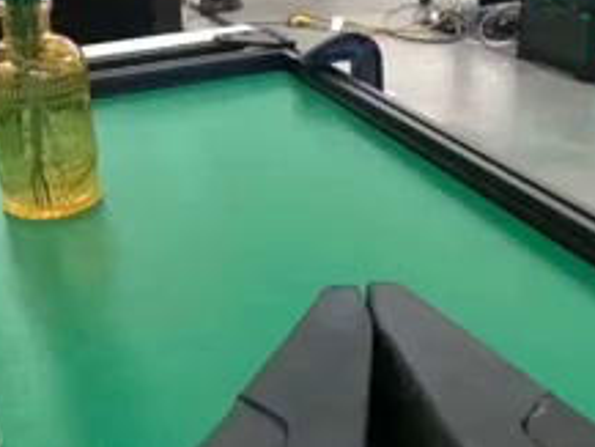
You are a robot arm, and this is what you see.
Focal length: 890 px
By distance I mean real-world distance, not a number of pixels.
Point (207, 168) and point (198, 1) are 442.3 cm apart.
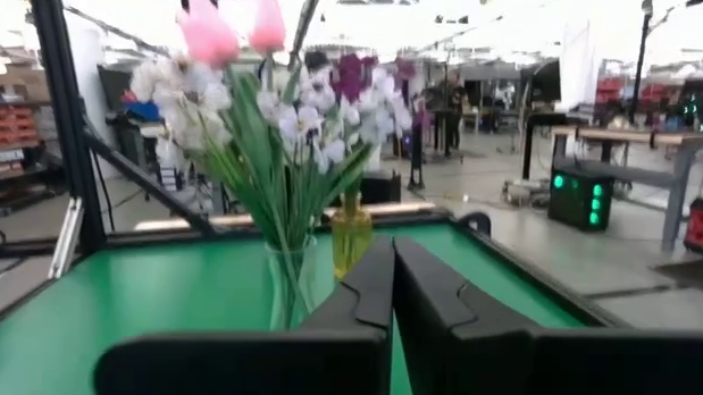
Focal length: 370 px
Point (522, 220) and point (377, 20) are 342.8 cm apart.
